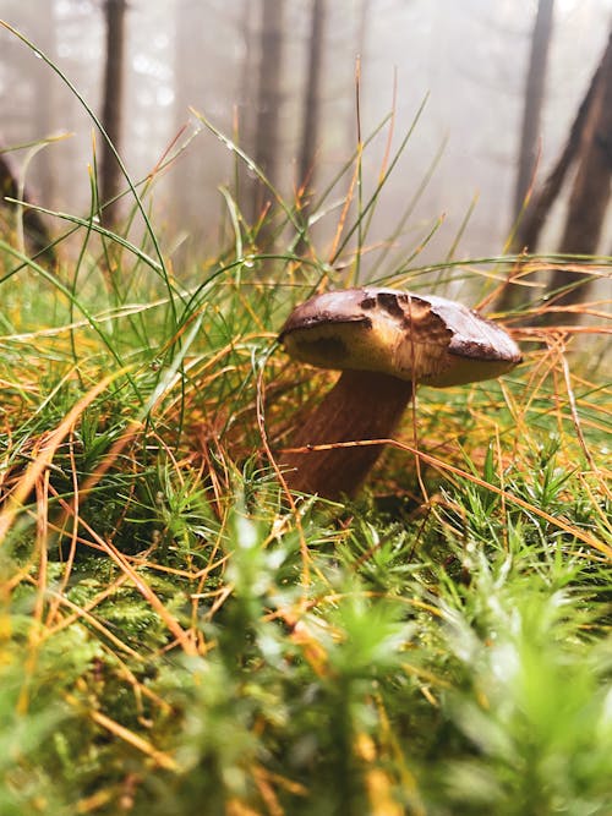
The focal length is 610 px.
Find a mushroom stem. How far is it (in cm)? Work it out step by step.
Pixel: (347, 423)
Opposite edges: (300, 491), (391, 376)
Size in the image = √((391 − 300)² + (491 − 376)²) = 147 px
Actual size ≈ 5.5 cm
Depth = focal length × actual size / size in the image = 610 × 5.5 / 147 = 22.8 cm
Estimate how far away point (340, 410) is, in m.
0.230
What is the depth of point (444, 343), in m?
0.195
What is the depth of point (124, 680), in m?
0.136
